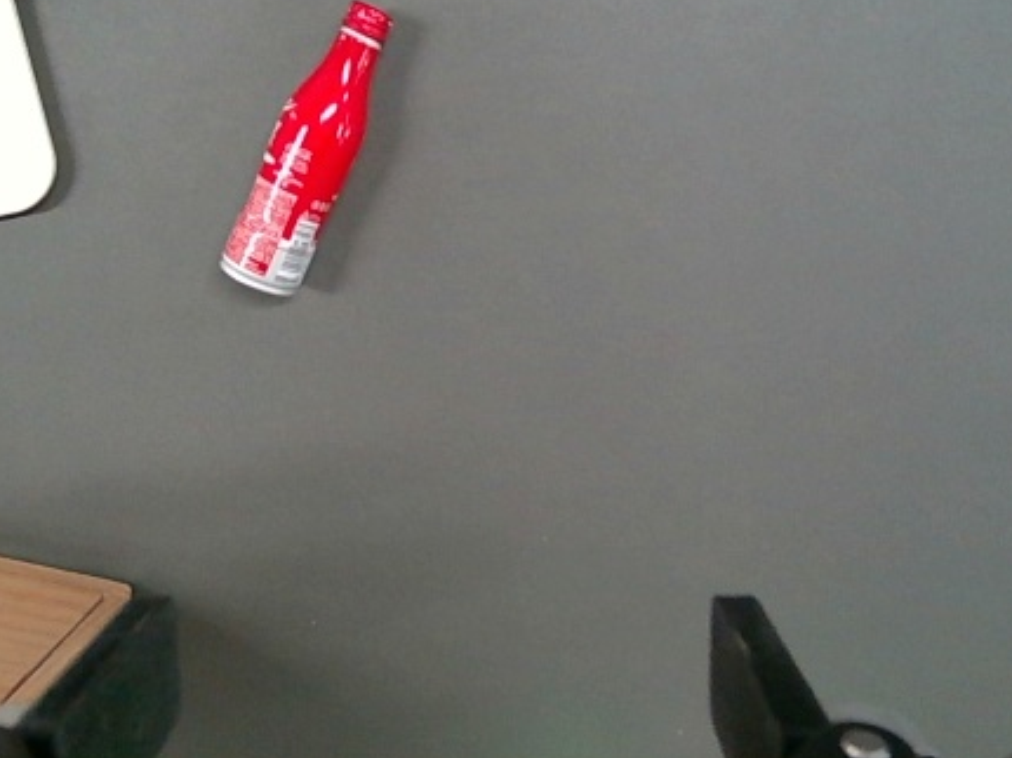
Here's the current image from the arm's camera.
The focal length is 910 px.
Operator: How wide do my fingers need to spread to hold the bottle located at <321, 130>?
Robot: Measured across, the bottle located at <321, 130> comes to 50 mm.
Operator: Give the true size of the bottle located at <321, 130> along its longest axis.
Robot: Taking its longest dimension, the bottle located at <321, 130> measures about 186 mm.
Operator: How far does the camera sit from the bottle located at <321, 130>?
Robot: The camera is separated from the bottle located at <321, 130> by 545 mm.
